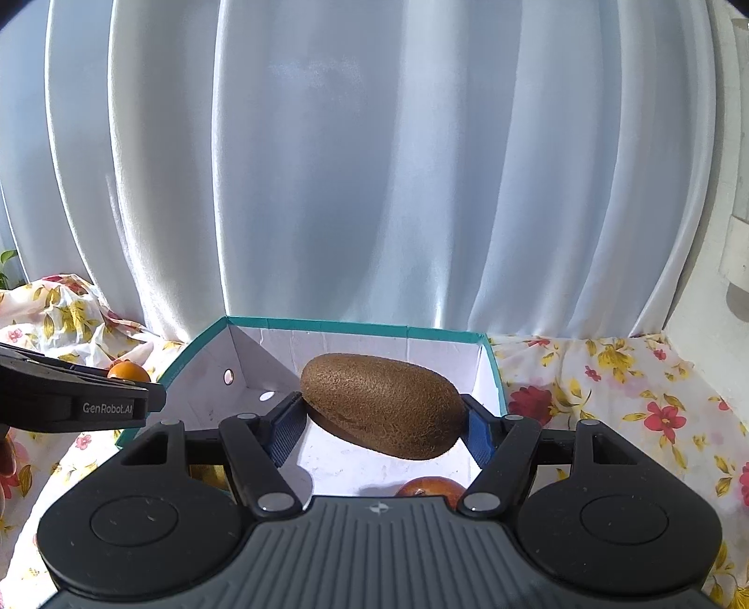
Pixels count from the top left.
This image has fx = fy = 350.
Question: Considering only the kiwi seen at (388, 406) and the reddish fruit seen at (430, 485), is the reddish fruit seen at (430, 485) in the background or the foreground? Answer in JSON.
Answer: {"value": "the background"}

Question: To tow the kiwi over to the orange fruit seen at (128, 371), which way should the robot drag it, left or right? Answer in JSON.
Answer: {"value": "left"}

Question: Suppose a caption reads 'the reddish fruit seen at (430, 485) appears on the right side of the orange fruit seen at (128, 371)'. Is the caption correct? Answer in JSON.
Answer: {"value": "yes"}

